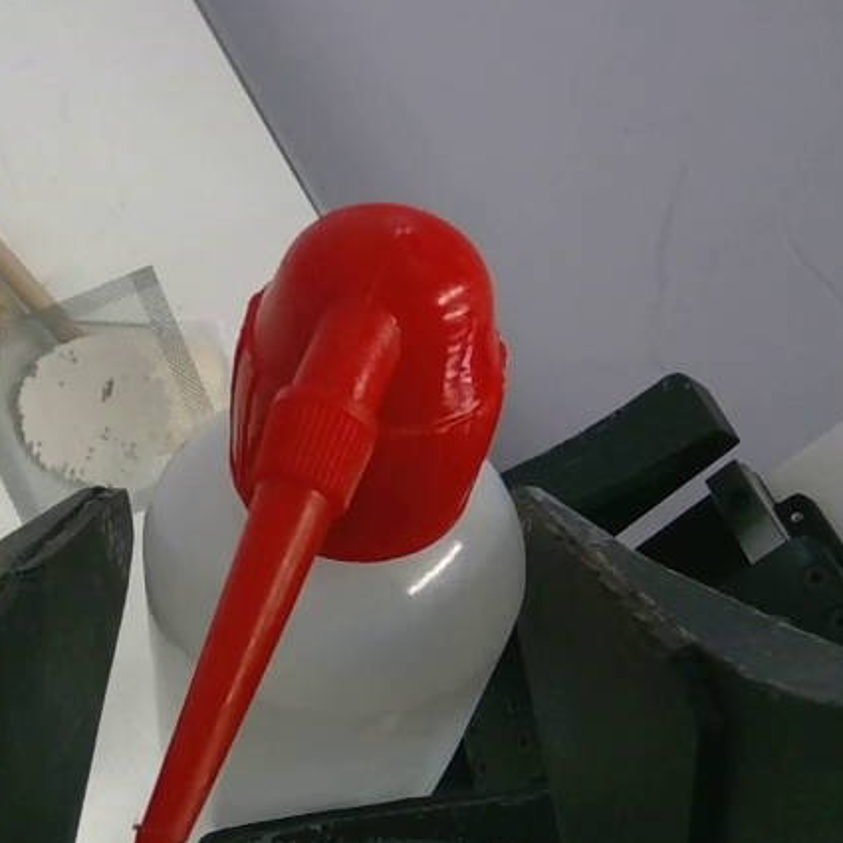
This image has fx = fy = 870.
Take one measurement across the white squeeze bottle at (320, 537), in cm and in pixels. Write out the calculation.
Physical size ~ 5.7 cm
Edges: (143, 532), (520, 544)
Size in the image = sqrt((520 - 143)**2 + (544 - 532)**2) = 377 px
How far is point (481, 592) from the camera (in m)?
0.124
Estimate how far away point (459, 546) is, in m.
0.122
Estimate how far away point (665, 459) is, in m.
0.193
